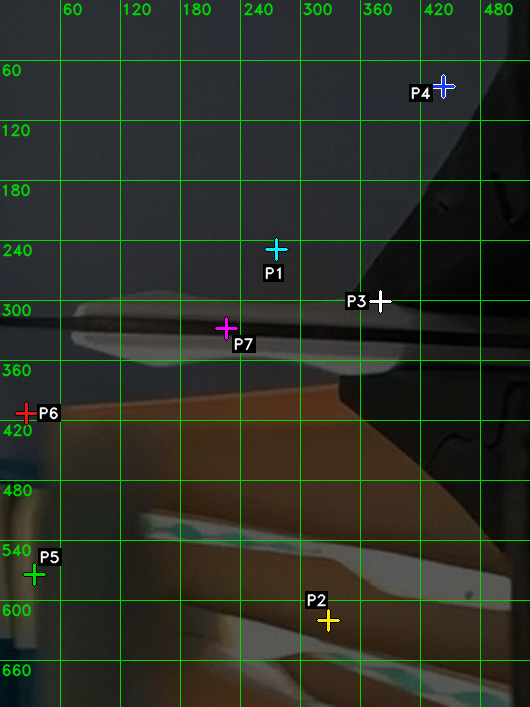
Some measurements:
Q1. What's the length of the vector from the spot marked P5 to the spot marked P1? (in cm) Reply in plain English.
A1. Just about 26.9 centimeters.

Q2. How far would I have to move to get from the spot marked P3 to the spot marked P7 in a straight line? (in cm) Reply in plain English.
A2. That's roughly 2.1 centimeters.

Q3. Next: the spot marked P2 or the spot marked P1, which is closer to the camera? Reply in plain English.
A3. The nearer one is the spot marked P2.

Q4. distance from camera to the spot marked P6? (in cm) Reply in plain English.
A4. It's roughly 48.3 centimeters from the lens.

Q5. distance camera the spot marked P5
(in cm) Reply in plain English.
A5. 43.3 centimeters.

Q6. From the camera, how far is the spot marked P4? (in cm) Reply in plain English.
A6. It's about 29.5 centimeters away.

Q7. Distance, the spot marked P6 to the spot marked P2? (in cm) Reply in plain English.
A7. The distance is about 28.6 centimeters.

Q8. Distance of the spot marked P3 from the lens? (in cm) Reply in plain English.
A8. Around 9.0 centimeters.

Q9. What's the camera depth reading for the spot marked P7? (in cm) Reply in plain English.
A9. 8.6 centimeters from the camera.

